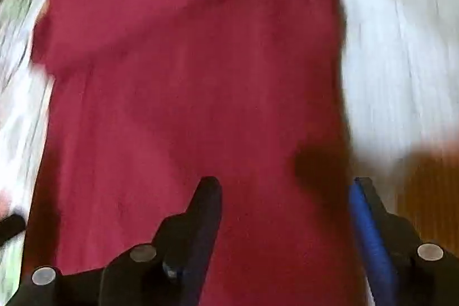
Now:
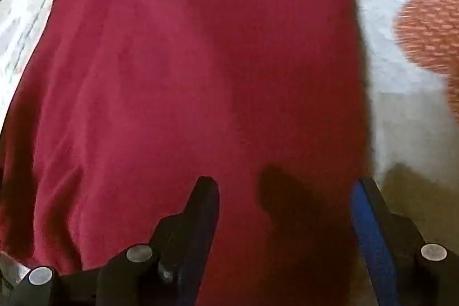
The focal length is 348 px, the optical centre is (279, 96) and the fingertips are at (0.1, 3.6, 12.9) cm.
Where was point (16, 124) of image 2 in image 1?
[38, 248]
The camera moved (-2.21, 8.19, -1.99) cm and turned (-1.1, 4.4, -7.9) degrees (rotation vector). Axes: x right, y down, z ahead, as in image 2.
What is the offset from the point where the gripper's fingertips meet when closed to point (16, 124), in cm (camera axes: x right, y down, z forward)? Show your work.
In image 1: (38, 248)
Lens distortion: too large to triangulate
Depth ≈ 24.9 cm
Right of the camera ≈ -24.0 cm
Down from the camera ≈ 2.6 cm
From the fingertips = (right, down, depth) - fingertips = (-24.0, 2.6, 24.9) - (0.1, 3.6, 12.9) = (-24.1, -1.0, 12.0) cm
Would the fingertips close on that exact spot? no
